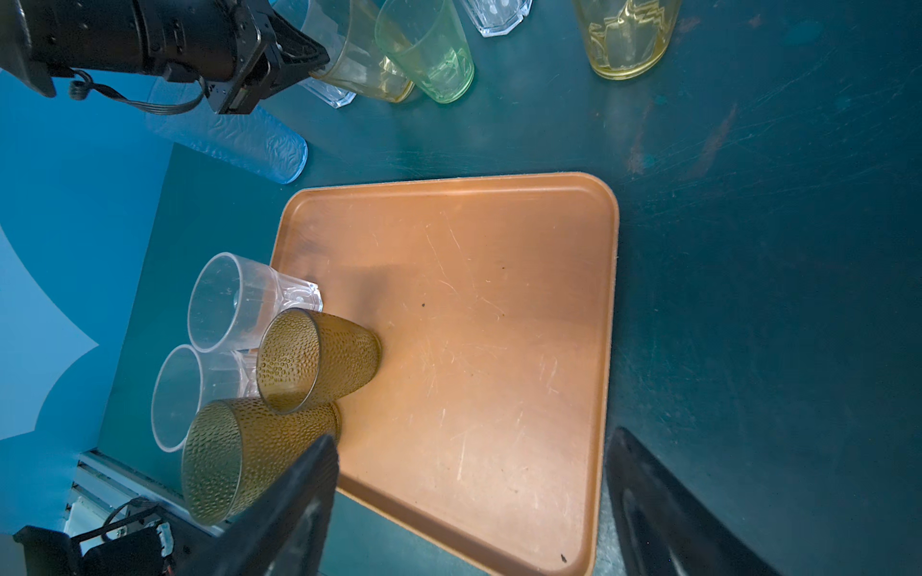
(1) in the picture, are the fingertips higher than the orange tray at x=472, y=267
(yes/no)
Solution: No
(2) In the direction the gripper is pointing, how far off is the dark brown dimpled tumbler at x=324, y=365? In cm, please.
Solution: 11.7 centimetres
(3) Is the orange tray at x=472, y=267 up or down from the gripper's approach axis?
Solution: Down
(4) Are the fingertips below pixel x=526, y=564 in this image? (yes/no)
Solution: No
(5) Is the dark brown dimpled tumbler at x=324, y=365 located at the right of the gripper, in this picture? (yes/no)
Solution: No
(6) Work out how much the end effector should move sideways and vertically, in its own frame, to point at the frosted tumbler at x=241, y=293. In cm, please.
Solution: Left: 18.6 centimetres, down: 5.7 centimetres
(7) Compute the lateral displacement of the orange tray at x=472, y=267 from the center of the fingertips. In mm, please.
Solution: Right: 11 millimetres
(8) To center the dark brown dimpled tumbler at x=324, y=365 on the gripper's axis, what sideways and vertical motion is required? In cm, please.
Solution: Left: 9.7 centimetres, down: 7.8 centimetres
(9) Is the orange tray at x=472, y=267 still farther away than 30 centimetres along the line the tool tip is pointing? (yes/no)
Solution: No
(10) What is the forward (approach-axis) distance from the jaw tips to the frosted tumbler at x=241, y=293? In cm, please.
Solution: 17.6 centimetres
